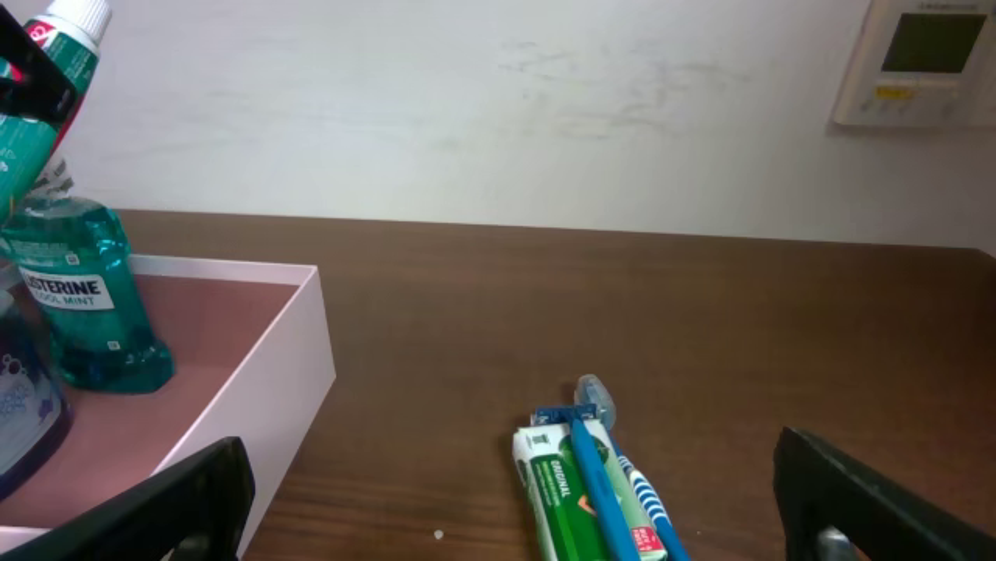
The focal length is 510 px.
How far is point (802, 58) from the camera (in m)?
0.516
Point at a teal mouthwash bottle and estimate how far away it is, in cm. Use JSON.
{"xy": [67, 248], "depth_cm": 28.7}
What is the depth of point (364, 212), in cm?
63.2
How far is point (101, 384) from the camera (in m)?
0.339
